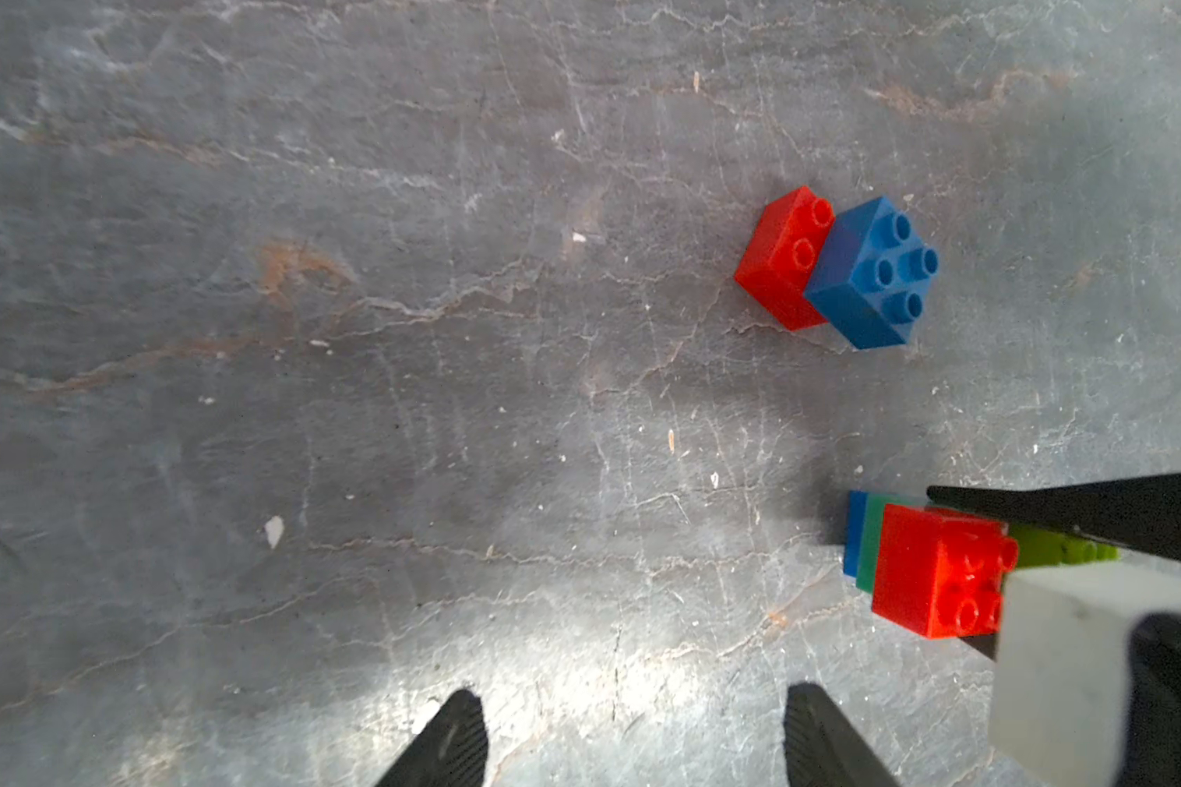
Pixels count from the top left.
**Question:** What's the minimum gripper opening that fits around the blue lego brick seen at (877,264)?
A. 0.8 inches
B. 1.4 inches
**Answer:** B.

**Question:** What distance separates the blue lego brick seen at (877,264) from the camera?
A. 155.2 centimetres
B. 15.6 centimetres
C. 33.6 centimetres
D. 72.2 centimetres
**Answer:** B.

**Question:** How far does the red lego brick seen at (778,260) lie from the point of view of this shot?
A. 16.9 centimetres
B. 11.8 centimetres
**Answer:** A.

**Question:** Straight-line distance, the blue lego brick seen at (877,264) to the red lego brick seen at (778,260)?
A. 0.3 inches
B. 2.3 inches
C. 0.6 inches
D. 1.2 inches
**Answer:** D.

